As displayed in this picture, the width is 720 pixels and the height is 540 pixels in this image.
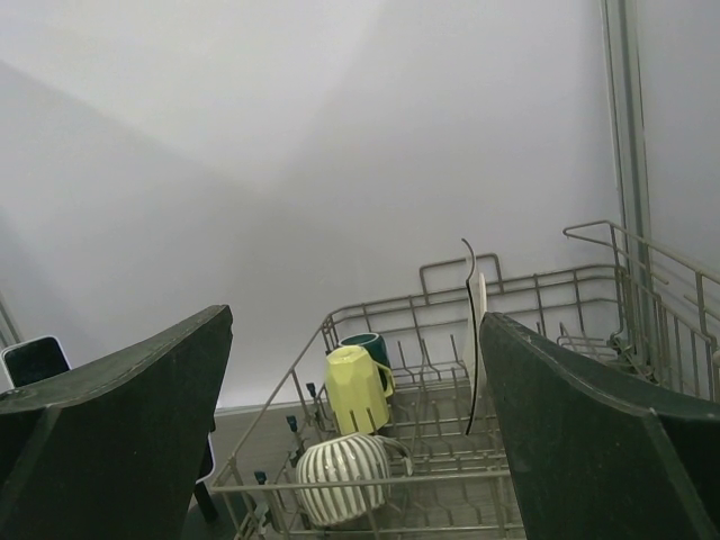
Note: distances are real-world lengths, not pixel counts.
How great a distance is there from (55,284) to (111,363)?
3.180ft

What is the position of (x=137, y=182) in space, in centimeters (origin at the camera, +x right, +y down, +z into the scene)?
(-40.4, -15.7, 79.0)

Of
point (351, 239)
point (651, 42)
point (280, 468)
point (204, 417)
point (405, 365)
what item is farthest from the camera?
point (405, 365)

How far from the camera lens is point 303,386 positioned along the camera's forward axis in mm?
868

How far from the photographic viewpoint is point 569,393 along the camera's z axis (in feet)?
0.28

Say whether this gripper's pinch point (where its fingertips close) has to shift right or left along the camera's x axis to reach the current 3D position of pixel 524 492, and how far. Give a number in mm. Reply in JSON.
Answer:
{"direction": "right", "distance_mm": 43}

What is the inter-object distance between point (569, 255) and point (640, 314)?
135 millimetres

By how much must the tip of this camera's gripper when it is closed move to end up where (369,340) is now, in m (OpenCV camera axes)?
(0.015, 0.095, 0.557)

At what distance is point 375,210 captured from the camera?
2.441 feet

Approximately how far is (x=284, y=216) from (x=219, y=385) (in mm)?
648

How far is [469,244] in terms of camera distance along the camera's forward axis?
735mm

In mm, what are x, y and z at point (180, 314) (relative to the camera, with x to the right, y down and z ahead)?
(-354, 88, 859)

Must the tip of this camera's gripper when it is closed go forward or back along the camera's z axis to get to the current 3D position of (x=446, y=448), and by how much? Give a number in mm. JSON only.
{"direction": "forward", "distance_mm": 459}

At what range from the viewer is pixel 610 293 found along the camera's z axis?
71.5 cm

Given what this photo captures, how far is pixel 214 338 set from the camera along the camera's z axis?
0.441 ft

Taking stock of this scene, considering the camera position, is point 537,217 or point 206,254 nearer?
point 537,217

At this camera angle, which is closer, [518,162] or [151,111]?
[518,162]

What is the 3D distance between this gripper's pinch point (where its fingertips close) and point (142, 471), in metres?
0.08

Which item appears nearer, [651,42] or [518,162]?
[651,42]

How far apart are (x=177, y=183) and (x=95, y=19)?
0.951 feet

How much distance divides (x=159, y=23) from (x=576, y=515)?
2.789 feet

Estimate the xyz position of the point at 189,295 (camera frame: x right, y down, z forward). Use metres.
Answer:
(-0.330, 0.049, 0.843)

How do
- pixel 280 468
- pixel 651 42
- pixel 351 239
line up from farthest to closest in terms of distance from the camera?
pixel 351 239
pixel 280 468
pixel 651 42

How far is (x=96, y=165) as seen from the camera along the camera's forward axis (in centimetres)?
79.2

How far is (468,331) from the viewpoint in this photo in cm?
76.3

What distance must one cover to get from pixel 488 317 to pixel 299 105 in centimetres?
64.8

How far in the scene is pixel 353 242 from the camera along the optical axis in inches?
30.18
